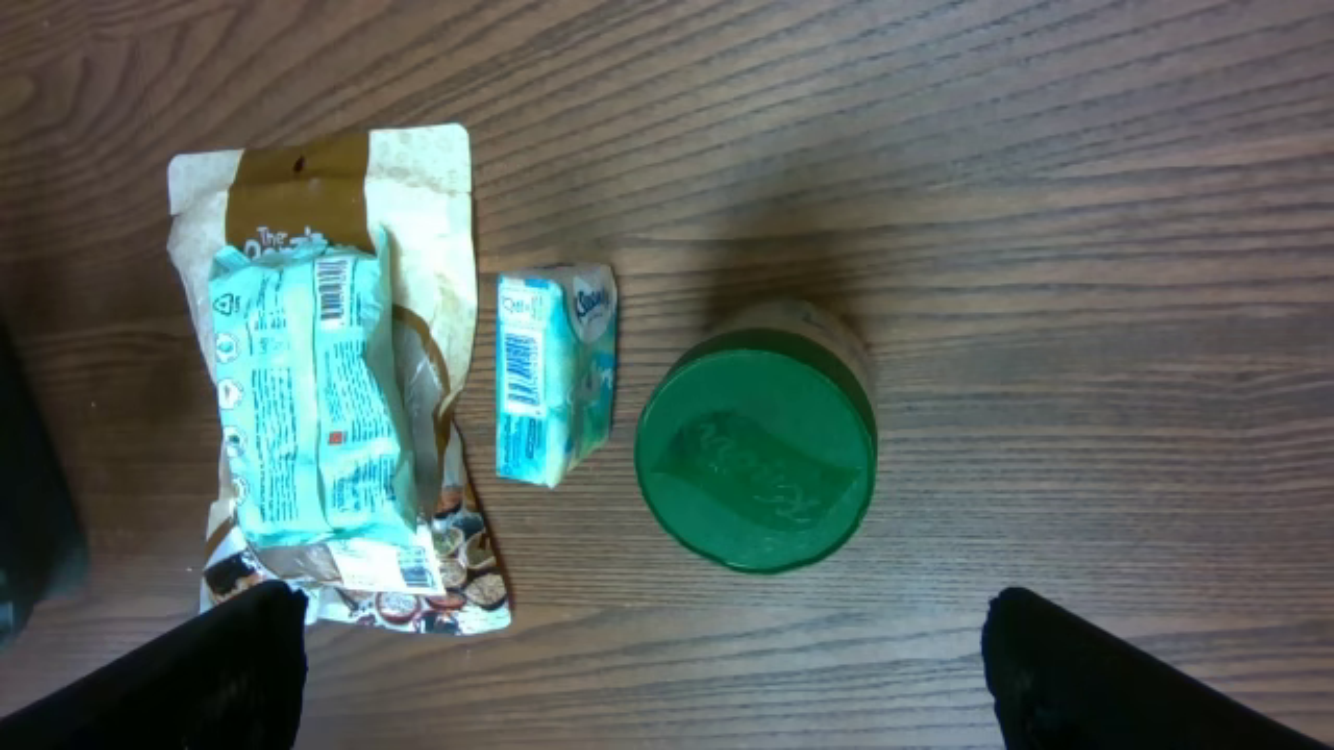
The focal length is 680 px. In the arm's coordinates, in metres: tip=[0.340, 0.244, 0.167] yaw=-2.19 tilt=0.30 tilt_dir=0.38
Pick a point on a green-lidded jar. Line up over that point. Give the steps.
Green-lidded jar: at (757, 419)
Going straight down, the gripper lands at: (747, 417)
Offset right in the picture ≈ 0.003 m
Offset up in the picture ≈ 0.000 m
Picture right, in the arm's axes = (cos(yaw), sin(yaw)) = (cos(-2.19), sin(-2.19)) = (-0.580, -0.814)
Picture up, in the arm's axes = (-sin(yaw), cos(yaw)) = (0.814, -0.580)
Move = offset right × picture right + offset up × picture up = 0.003 × (-0.580, -0.814) + 0.000 × (0.814, -0.580) = (-0.002, -0.002) m
Goal = tip + move = (0.340, 0.244) + (-0.002, -0.002) = (0.338, 0.242) m
Length of the move = √((-0.002)² + (-0.002)²) = 0.003 m
Lined up already (within 0.02 m)? 0.003 < 0.02, so yes
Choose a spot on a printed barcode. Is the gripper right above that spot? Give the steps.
Printed barcode: at (330, 267)
Going straight down, the gripper lands at: (747, 417)
Offset right in the picture ≈ -0.172 m
Offset up in the picture ≈ 0.028 m
Picture right, in the arm's axes = (cos(yaw), sin(yaw)) = (cos(-2.19), sin(-2.19)) = (-0.580, -0.814)
Picture up, in the arm's axes = (-sin(yaw), cos(yaw)) = (0.814, -0.580)
Move = offset right × picture right + offset up × picture up = -0.172 × (-0.580, -0.814) + 0.028 × (0.814, -0.580) = (0.123, 0.124) m
Goal = tip + move = (0.340, 0.244) + (0.123, 0.124) = (0.463, 0.368) m
Length of the move = √(0.123² + 0.124²) = 0.175 m
Lined up (within 0.02 m)? 0.175 ≥ 0.02, so no
